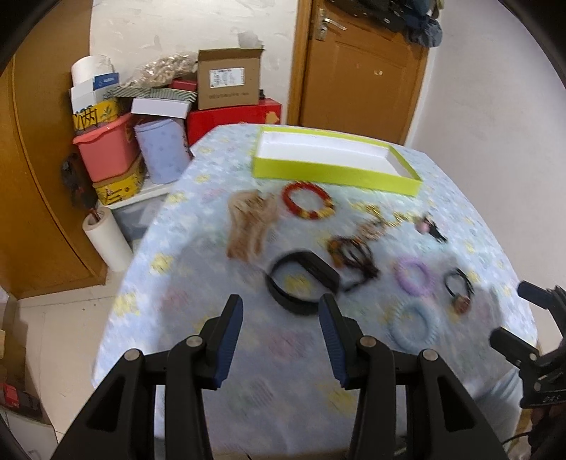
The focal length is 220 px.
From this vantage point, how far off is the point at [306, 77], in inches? 32.2 inches
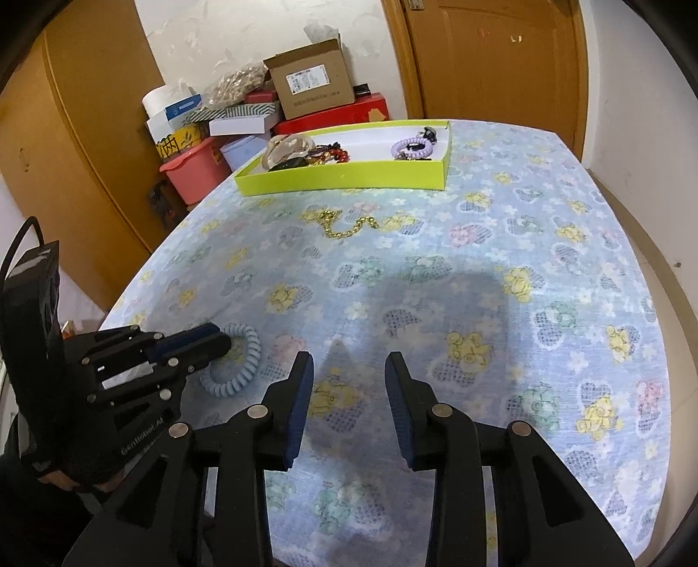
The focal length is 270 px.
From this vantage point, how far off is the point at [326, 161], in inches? 13.8 inches
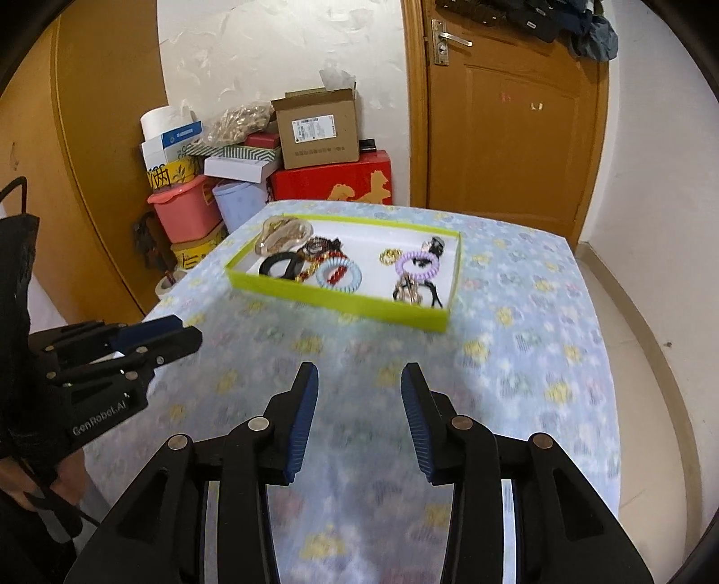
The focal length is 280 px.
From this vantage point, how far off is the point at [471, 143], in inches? 33.0 inches
